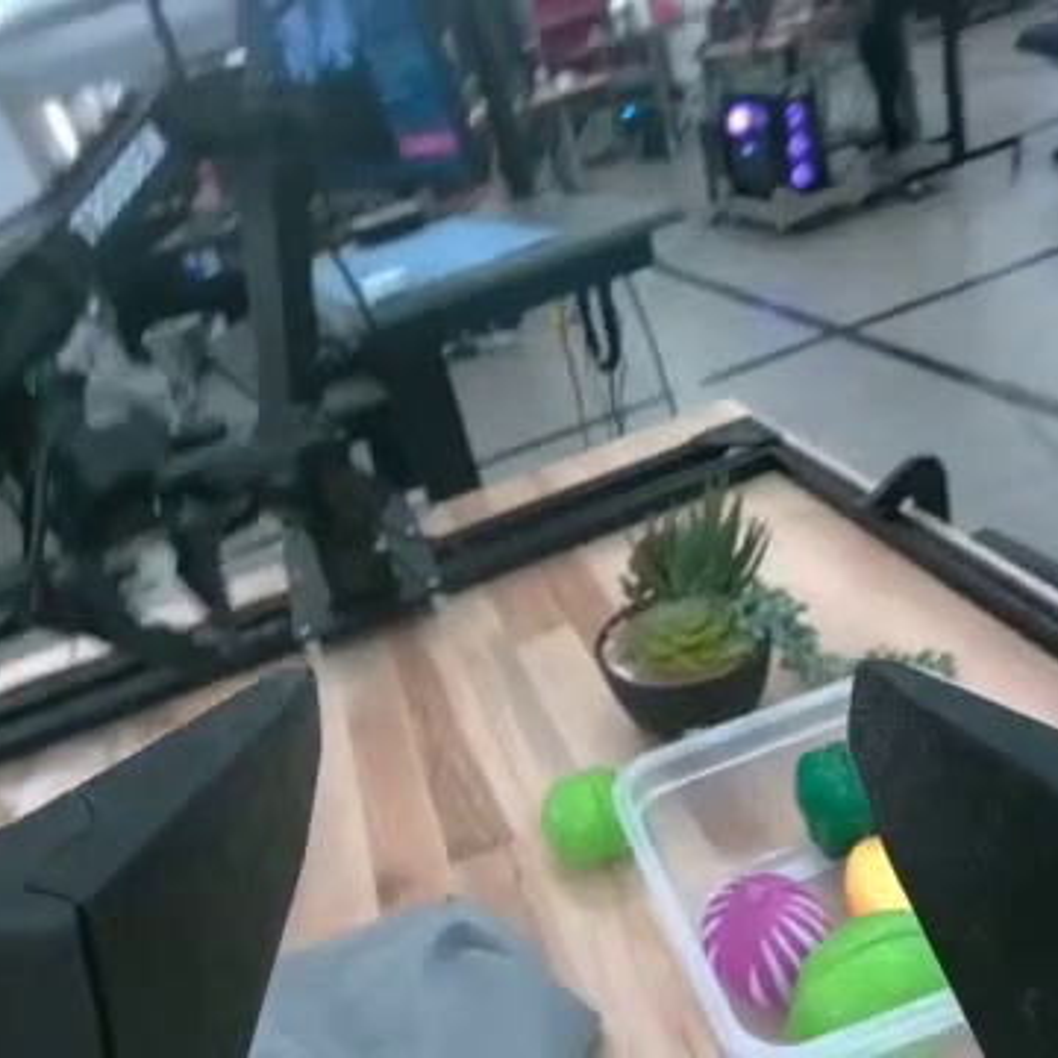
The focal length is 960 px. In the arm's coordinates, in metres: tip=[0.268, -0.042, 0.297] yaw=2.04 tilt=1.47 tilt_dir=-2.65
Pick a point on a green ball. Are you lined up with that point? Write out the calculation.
Green ball: pixel (583, 827)
Going straight down, the gripper lands: below the image
Offset right in the image ≈ -0.034 m
Offset up in the image ≈ 0.277 m
Image right, in the arm's axes = (cos(yaw), sin(yaw)) = (cos(2.04), sin(2.04)) = (-0.452, 0.892)
Image up, in the arm's axes = (-sin(yaw), cos(yaw)) = (-0.892, -0.452)
Move = offset right * image right + offset up * image up = -0.034 * (-0.452, 0.892) + 0.277 * (-0.892, -0.452) = (-0.232, -0.156) m
New position = tip + move = (0.268, -0.042) + (-0.232, -0.156) = (0.036, -0.198) m
Distance to move = sqrt((-0.232)^2 + (-0.156)^2) = 0.280 m
Lined up (within 0.02 m)? 0.280 >= 0.02, so no
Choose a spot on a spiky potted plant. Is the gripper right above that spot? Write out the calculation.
Spiky potted plant: pixel (680, 648)
Going straight down, the gripper lands: below the image
Offset right in the image ≈ 0.034 m
Offset up in the image ≈ 0.347 m
Image right, in the arm's axes = (cos(yaw), sin(yaw)) = (cos(2.04), sin(2.04)) = (-0.452, 0.892)
Image up, in the arm's axes = (-sin(yaw), cos(yaw)) = (-0.892, -0.452)
Move = offset right * image right + offset up * image up = 0.034 * (-0.452, 0.892) + 0.347 * (-0.892, -0.452) = (-0.325, -0.127) m
New position = tip + move = (0.268, -0.042) + (-0.325, -0.127) = (-0.057, -0.169) m
Distance to move = sqrt((-0.325)^2 + (-0.127)^2) = 0.349 m
Lined up (within 0.02 m)? 0.349 >= 0.02, so no
